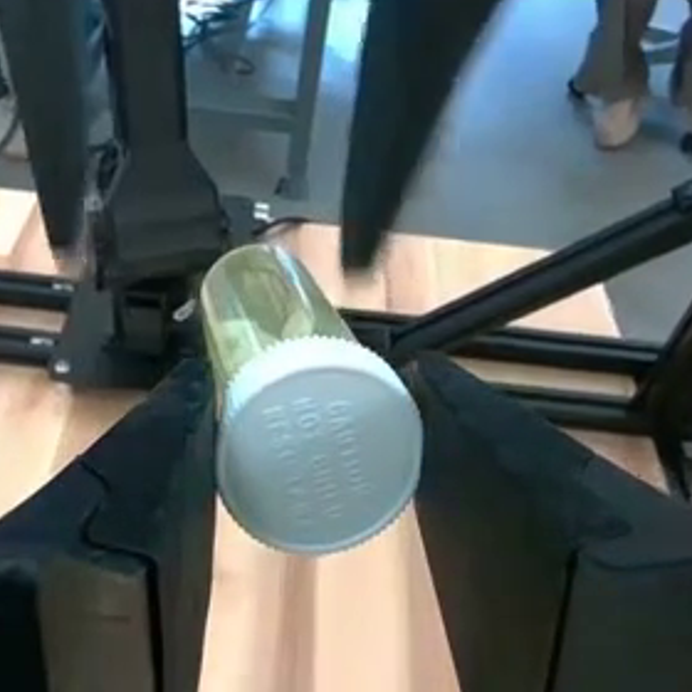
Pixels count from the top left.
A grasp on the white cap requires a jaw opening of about 24mm.
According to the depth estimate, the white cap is 95mm from the camera.
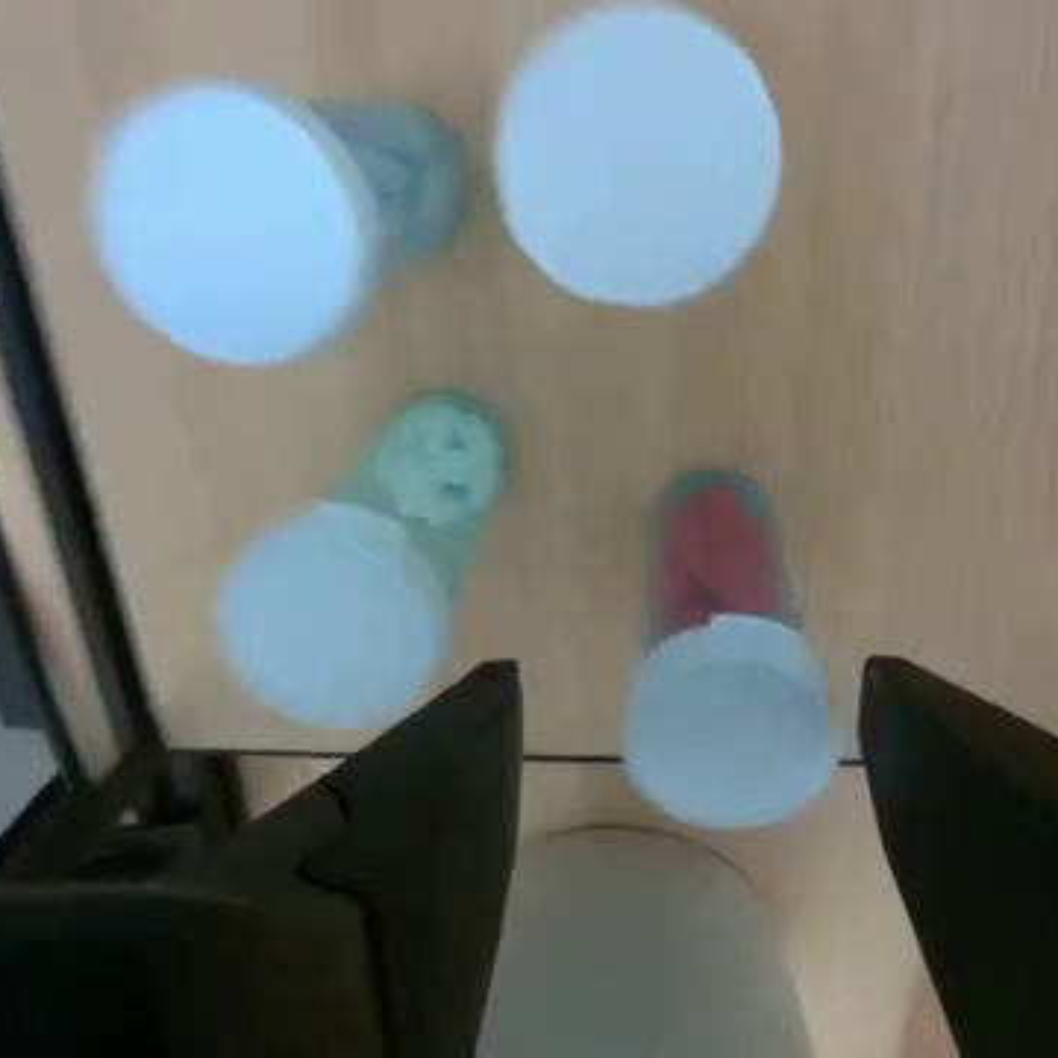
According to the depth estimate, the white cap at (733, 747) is 115mm from the camera.
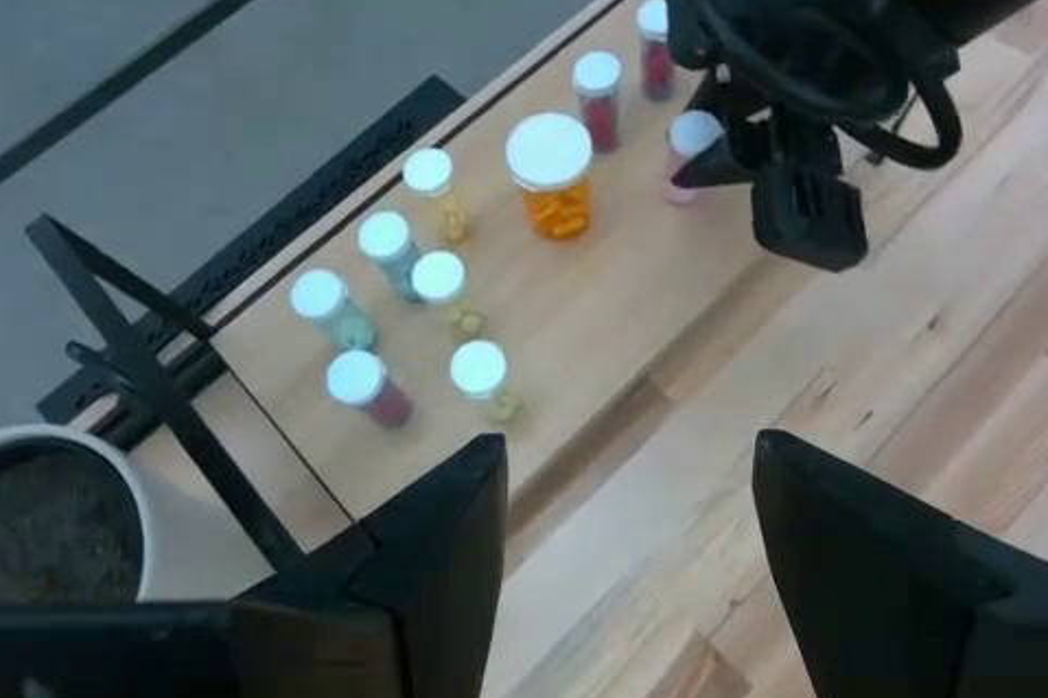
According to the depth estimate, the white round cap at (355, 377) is 338mm from the camera.
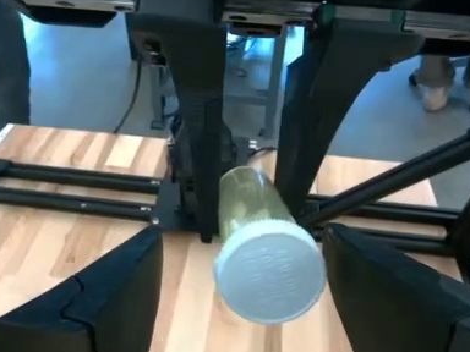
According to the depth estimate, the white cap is 99mm from the camera.
